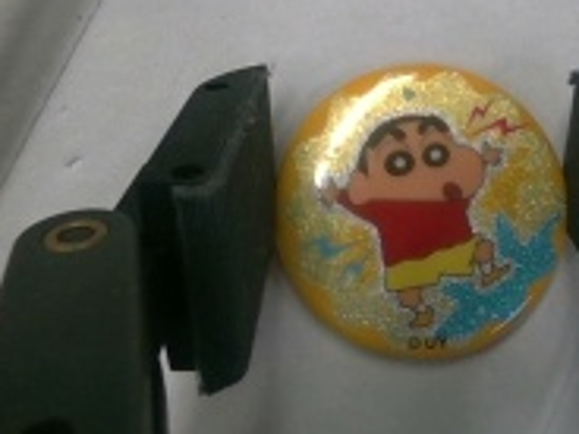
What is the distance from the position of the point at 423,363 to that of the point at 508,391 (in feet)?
0.045

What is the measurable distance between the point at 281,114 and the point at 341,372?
41mm

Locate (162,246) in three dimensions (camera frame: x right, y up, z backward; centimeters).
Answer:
(-1.4, -0.3, -7.9)

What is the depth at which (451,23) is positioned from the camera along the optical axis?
107 millimetres

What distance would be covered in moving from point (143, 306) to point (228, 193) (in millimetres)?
16

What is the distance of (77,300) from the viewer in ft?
0.219

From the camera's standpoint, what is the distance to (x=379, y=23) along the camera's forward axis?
0.108 metres

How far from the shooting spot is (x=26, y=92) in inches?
4.47

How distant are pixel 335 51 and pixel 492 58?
2.5cm

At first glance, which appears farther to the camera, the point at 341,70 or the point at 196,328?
the point at 341,70

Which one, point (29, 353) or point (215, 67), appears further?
point (215, 67)

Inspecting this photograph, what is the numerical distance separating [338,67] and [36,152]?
4.9 centimetres

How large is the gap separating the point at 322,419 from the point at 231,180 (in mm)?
45

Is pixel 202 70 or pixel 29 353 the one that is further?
pixel 202 70

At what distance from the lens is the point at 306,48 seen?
10.9 centimetres

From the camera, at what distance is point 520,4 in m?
0.106

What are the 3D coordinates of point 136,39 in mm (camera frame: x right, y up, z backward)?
(-24, 29, -112)

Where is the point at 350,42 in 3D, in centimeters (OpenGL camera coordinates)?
(1.0, 2.8, -10.9)

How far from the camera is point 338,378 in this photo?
0.105m

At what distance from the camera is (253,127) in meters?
0.089

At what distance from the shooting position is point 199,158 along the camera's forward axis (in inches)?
3.12
